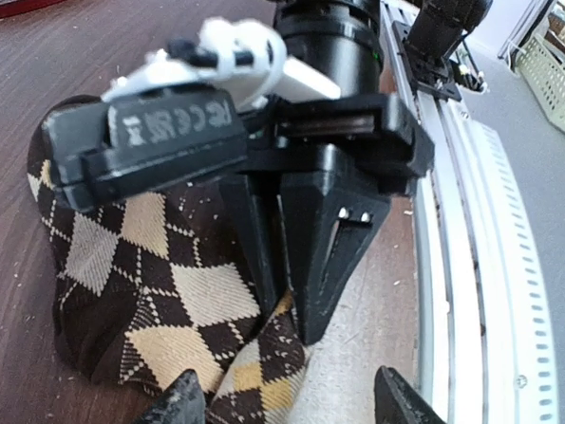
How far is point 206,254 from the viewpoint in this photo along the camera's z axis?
0.17 metres

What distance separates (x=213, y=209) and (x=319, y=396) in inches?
4.80

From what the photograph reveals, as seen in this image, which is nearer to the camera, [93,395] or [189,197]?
[93,395]

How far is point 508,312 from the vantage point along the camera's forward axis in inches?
7.29

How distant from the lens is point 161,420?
0.200 ft

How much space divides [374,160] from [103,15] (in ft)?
1.31

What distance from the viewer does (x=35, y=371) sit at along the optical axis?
11.7 cm

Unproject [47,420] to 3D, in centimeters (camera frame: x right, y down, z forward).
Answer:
(-11.8, 10.3, 10.6)

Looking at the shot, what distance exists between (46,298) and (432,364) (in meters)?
0.23

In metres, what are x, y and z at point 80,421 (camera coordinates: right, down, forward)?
(-0.099, 0.101, 0.111)

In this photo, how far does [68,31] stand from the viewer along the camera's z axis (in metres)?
0.28

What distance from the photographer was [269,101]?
124 millimetres

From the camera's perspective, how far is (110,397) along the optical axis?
12.2cm

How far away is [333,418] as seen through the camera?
0.448 ft

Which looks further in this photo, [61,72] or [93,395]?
[61,72]

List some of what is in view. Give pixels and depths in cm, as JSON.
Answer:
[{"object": "metal rail", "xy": [486, 270], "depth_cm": 20.3}, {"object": "argyle sock", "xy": [164, 299], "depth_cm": 14.3}]

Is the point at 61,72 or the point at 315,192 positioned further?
the point at 61,72

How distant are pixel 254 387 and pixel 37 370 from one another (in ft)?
0.38
